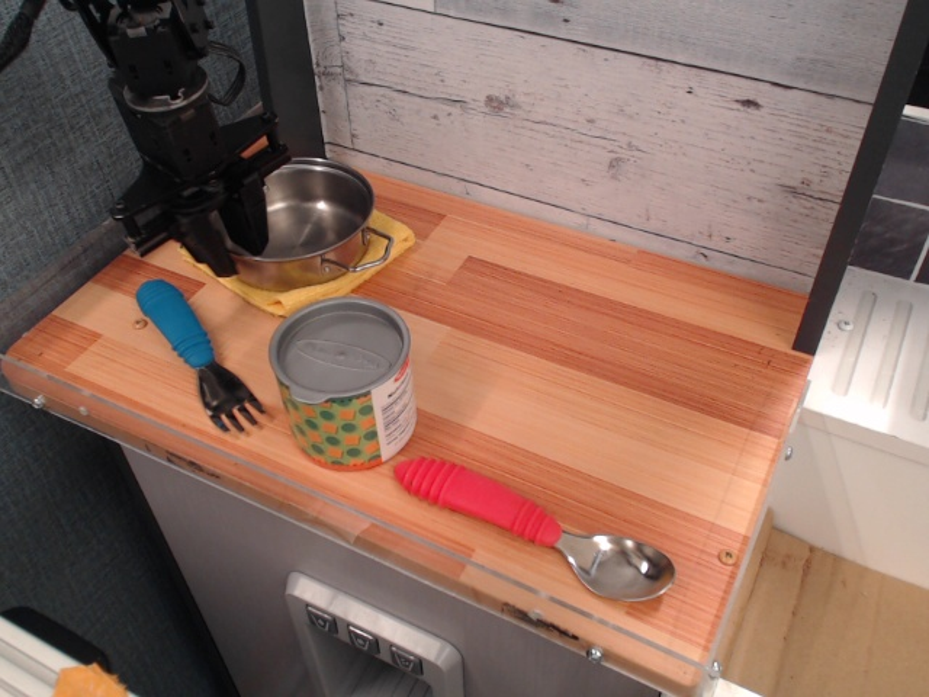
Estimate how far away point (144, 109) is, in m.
0.409
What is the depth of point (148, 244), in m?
0.450
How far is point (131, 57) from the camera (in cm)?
39.6
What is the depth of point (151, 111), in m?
0.408
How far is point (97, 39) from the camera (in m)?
0.393
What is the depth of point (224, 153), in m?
0.450
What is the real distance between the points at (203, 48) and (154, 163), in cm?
7.3
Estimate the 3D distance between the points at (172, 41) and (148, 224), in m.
0.099
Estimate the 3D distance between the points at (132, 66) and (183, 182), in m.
0.063
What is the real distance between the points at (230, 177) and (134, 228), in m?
0.059
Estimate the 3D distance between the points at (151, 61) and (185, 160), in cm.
5.2
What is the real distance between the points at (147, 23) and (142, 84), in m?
0.029
